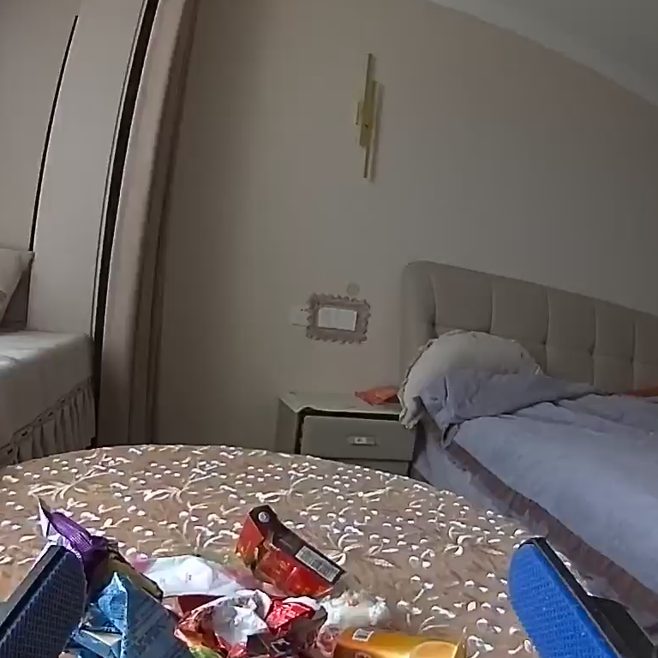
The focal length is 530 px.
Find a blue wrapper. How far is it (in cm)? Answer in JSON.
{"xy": [128, 654], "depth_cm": 26.5}
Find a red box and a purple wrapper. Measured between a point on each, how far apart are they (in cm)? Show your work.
Red box: pixel (286, 555), depth ~ 40.5 cm
Purple wrapper: pixel (72, 534), depth ~ 31.7 cm
Difference across the image ~ 14.3 cm
Depth difference = 40.5 - 31.7 = 8.8 cm
Straight-line distance = sqrt(difference across the image**2 + depth difference**2) = sqrt(14.3**2 + 8.8**2) = 16.8 cm
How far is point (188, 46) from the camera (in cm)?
175.8
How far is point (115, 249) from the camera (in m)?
1.553
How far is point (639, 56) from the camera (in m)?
2.040
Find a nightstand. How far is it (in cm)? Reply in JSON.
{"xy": [350, 427], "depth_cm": 188.3}
